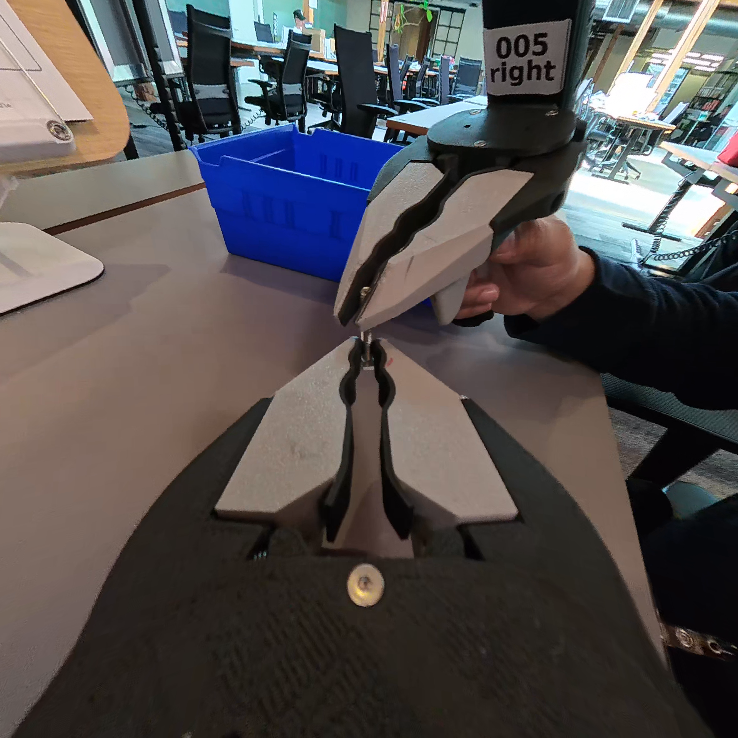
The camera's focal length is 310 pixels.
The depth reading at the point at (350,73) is 183.8 centimetres.
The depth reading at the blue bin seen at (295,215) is 29.9 centimetres.
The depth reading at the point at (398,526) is 16.5 centimetres.
